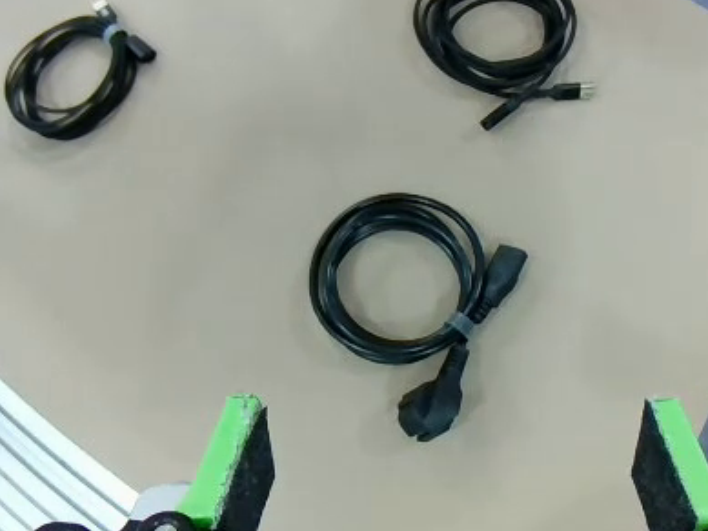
Input: Distance of the spot at (617, 437) from the lens? Give it in inches.
Output: About 17.4 in.
Input: Distance between the spot at (419, 62) and the spot at (617, 437) please
Give it in inches.
Output: About 13.1 in.
Input: Checking: how far is the spot at (419, 62) from my camera right now? Give it in inches.
Output: About 20.6 in.
Input: 50 in — is the spot at (313, 150) closer than that to the camera? Answer yes or no.
Output: Yes.
Input: From this vantage point, how far off is the spot at (59, 60)? Give it in inches.
Output: About 22.2 in.
Input: Estimate the real-world distance between the spot at (313, 150) and the spot at (59, 60). Give it in inches.
Output: About 10.8 in.
Input: distance from the spot at (2, 320) to the spot at (121, 504)? Give it in inches.
Output: About 8.7 in.
